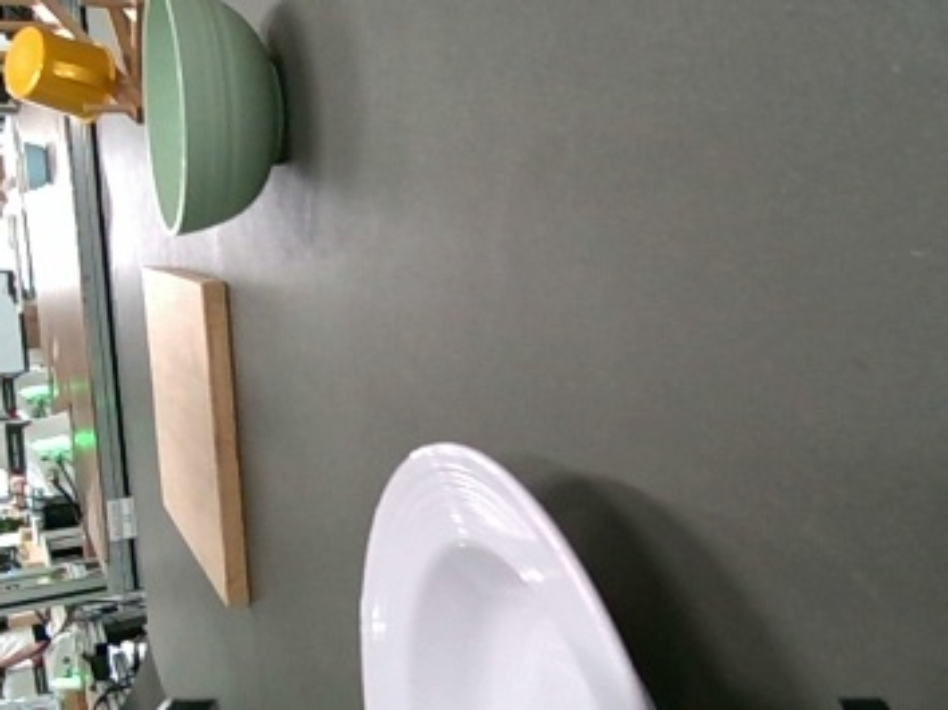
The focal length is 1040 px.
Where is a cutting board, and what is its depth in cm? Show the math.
Location: (183, 304)
Edges: (184, 271), (211, 586)
Span in the image = √((211 - 184)² + (586 - 271)²) = 316 px
Physical span ≈ 24.9 cm
Distance from the camera = focal length × physical span / span in the image = 1040 × 24.9 / 316 = 81.9 cm
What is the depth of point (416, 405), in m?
0.41
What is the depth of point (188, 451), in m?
0.86
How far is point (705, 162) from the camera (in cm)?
23.8
